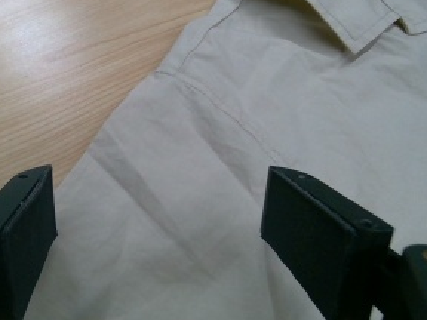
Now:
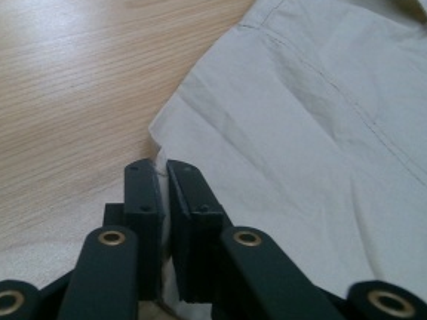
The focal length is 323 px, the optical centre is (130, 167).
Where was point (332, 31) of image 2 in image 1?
[252, 69]
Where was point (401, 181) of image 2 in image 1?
hidden
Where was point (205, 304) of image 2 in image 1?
on the gripper
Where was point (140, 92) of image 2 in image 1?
[50, 160]
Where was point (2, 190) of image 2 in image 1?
out of view
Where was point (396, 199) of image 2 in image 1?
hidden
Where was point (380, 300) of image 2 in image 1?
on the gripper
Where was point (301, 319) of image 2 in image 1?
on the gripper
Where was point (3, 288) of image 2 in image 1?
on the gripper
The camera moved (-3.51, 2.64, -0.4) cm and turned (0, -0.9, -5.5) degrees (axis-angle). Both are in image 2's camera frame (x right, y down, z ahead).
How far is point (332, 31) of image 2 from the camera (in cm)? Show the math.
Match in image 1: (252, 69)
Lens distortion: small
Without the rotation = (252, 69) rotated by (0, 0.9, 5.5) degrees = (267, 81)
Shift in x = 267 − 332 = -65 px
Pixels from centre = 267 − 130 = 137 px
Depth = (focal length × move right − pixels from centre × move ahead) ÷ shift = (323 × (-3.51) − 137 × (-0.4)) ÷ (-65) = (-1133.73 − (-54.8)) ÷ (-65) = -1078.93 ÷ (-65) = 16.6 cm
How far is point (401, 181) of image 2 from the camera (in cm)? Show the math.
Match in image 1: hidden, so can't triangulate
Depth by eye ≈ 12.4 cm
